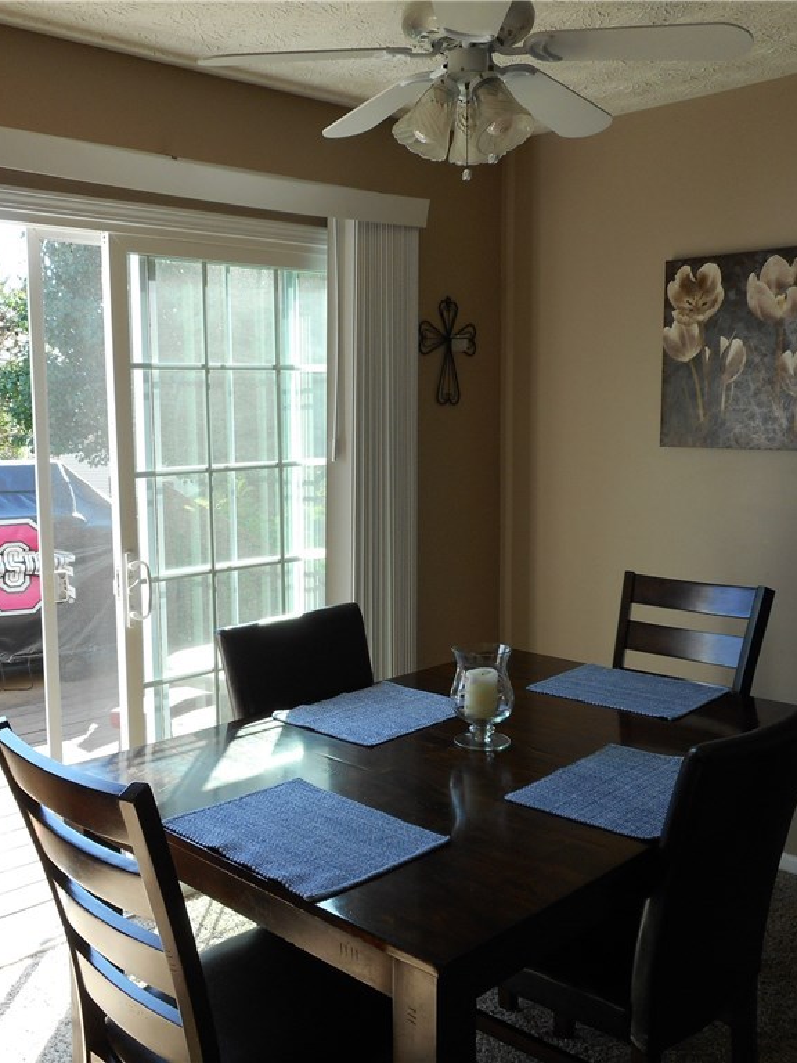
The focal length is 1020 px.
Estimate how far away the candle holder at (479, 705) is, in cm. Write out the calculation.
Edge pixels: (484, 646), (489, 752)
Real span ≈ 23.7 cm
Span in pixels = √((489 − 484)² + (752 − 646)²) = 106 px
Depth = focal length × real span ÷ span in pixels = 1020 × 23.7 ÷ 106 = 228.1 cm
